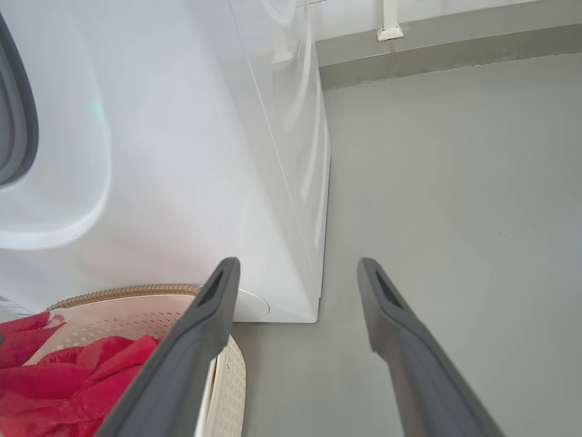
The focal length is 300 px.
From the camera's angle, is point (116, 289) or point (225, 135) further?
point (116, 289)

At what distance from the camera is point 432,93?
0.78m

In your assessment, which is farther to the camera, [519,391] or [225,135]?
[519,391]

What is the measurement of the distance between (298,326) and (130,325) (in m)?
0.22

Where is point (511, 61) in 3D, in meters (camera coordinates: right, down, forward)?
(0.565, -0.401, 0.784)

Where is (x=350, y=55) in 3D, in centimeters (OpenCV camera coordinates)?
(17.1, -46.0, 88.6)

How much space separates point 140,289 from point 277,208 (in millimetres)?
198

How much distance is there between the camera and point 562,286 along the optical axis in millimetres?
364

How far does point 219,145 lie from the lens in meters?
0.20

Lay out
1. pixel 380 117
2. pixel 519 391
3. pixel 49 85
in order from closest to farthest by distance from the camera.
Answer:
pixel 49 85
pixel 519 391
pixel 380 117

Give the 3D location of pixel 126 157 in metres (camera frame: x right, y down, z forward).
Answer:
(-0.116, -0.043, 0.216)

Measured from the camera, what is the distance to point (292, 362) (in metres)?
0.39

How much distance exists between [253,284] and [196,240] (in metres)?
0.09

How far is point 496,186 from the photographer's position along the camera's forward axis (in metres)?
0.51

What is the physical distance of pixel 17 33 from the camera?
17.7 cm

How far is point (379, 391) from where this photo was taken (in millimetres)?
339

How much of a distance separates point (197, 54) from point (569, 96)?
0.80 meters

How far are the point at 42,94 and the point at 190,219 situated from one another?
0.416 ft

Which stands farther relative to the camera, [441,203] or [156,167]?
[441,203]

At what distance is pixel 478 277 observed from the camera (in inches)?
16.00

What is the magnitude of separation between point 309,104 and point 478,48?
633mm

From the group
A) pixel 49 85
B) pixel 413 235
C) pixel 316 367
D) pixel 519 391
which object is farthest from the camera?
pixel 413 235

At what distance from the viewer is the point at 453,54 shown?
2.643ft
